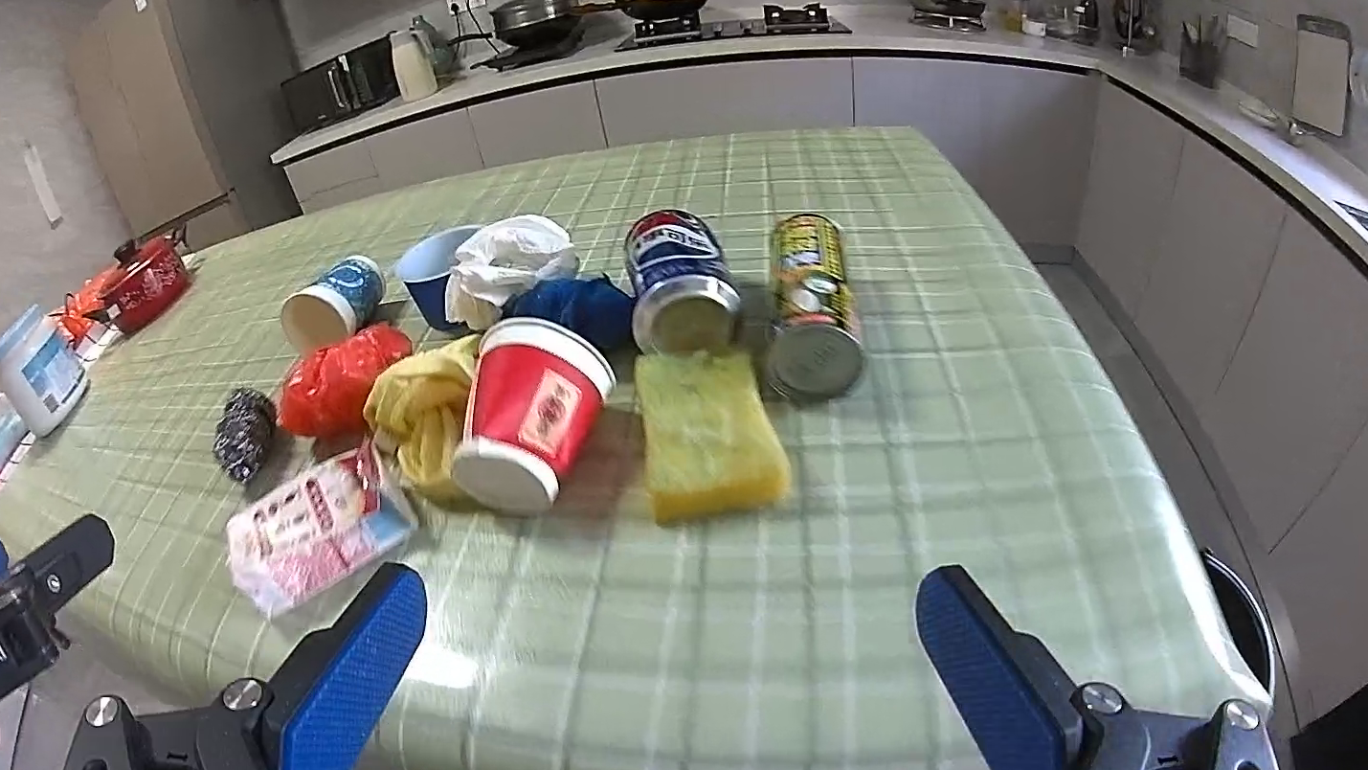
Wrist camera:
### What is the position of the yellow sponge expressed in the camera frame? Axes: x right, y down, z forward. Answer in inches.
(0.8, 0.9, 10.5)

